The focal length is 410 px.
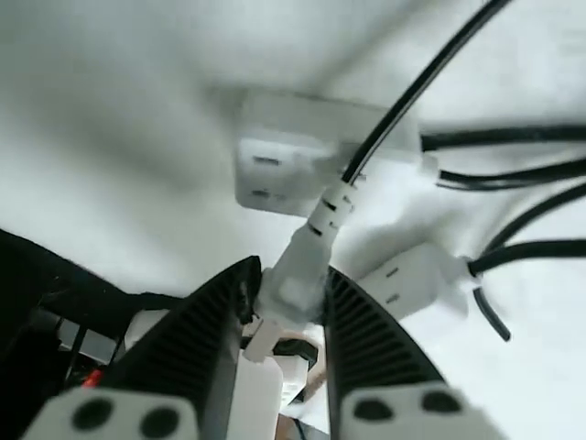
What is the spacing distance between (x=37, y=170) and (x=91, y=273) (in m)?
0.062

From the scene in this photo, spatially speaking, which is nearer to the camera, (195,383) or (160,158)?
(195,383)

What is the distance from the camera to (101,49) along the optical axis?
0.116 m

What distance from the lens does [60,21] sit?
11.2 cm

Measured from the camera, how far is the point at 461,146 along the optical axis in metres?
0.121

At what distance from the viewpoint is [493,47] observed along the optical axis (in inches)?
4.05

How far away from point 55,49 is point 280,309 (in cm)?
9.6

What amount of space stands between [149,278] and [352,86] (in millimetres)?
130

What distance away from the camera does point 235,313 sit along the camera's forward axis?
11.0 cm

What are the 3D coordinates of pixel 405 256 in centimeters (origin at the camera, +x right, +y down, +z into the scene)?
(4.3, 1.5, 15.4)

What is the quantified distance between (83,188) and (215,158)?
0.055m

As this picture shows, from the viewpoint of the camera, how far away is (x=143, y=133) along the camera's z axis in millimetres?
134

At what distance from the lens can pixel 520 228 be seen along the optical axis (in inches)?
5.29

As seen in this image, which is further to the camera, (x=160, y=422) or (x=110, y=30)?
(x=110, y=30)

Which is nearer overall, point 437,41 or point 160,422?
point 160,422

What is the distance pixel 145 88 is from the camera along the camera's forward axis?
123mm

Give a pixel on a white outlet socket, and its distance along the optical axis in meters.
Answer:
[284,161], 0.113 meters

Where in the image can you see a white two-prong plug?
(301,270)

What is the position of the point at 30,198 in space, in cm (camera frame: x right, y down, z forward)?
(-10.1, -0.6, 16.3)
